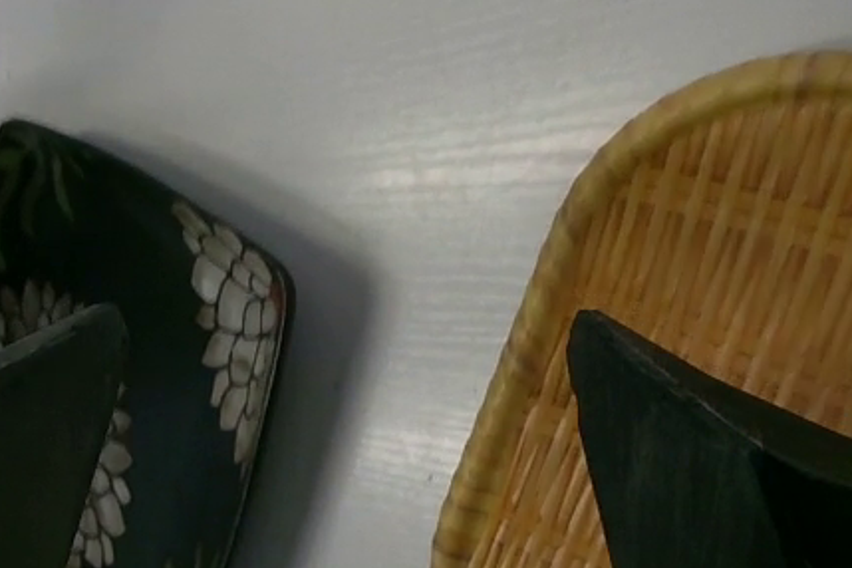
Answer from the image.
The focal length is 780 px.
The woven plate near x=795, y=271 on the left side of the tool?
No
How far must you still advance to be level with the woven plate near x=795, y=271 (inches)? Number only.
0.8
